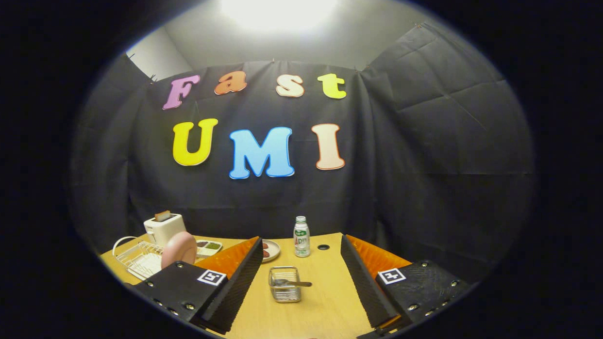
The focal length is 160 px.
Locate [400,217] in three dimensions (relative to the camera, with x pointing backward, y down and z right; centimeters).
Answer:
(-67.1, 27.6, 50.9)

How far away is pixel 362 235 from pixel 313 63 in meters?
1.39

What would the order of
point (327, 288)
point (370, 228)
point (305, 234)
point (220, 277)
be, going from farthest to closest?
point (370, 228)
point (305, 234)
point (327, 288)
point (220, 277)

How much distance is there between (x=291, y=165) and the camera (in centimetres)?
84.2

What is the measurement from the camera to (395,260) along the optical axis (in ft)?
0.26

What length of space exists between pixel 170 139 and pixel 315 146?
0.89 metres

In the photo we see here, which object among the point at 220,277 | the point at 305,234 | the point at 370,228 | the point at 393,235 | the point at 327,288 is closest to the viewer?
the point at 220,277

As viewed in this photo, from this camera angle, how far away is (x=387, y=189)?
781 millimetres

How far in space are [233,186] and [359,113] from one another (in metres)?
0.91

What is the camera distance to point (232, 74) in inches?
31.32

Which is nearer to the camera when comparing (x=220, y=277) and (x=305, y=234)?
(x=220, y=277)

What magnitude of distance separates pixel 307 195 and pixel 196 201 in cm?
62.9

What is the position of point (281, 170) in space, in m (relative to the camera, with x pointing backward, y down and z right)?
(-0.831, 0.008, -0.103)

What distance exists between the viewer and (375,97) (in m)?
0.84

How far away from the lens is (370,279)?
0.210 feet

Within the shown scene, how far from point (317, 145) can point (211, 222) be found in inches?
30.70

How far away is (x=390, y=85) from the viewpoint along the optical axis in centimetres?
70.0

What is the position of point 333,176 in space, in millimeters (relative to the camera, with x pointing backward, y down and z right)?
(-881, 46, 181)

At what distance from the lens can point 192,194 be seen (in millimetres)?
728

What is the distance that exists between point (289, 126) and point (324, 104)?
0.28 m

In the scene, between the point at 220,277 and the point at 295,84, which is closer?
the point at 220,277

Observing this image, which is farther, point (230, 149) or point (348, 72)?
point (348, 72)

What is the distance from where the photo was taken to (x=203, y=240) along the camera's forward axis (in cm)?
60.3
